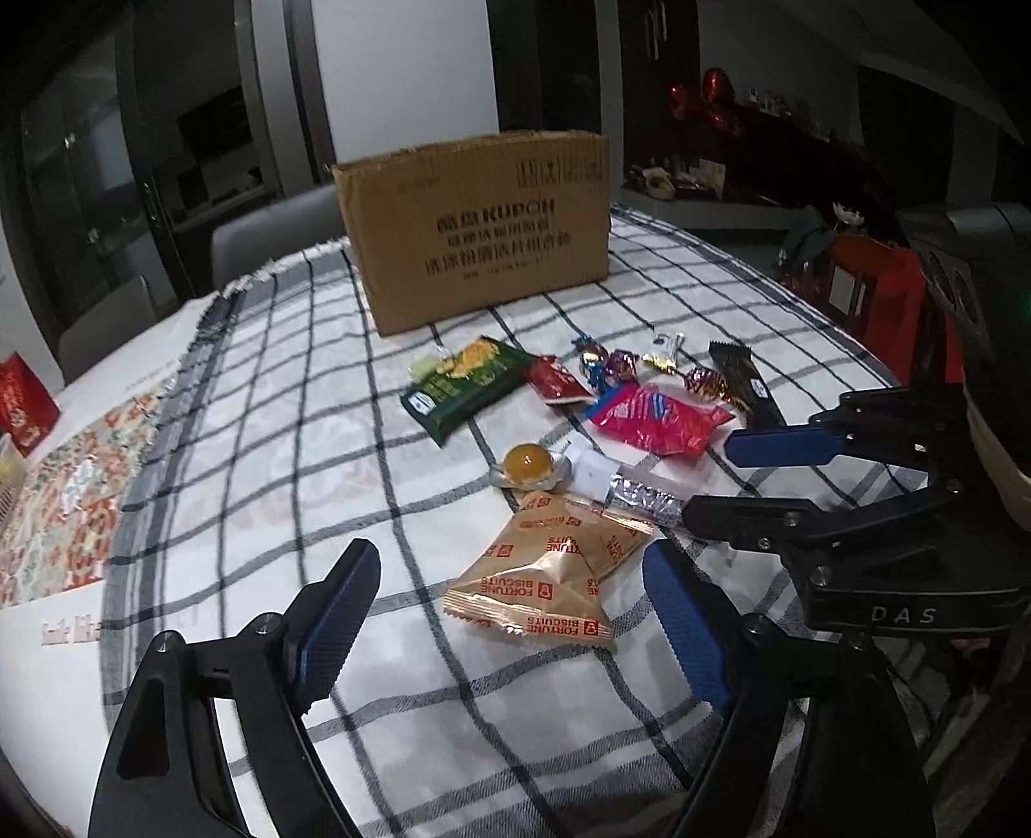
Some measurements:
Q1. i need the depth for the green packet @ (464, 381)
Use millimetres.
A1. about 257mm

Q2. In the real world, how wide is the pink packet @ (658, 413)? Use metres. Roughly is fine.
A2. about 0.04m

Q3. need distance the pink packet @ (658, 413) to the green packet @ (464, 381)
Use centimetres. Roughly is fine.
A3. about 12cm

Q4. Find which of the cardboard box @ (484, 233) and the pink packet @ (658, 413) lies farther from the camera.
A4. the cardboard box

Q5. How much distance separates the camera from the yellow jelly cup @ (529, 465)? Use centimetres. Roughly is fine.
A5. about 20cm

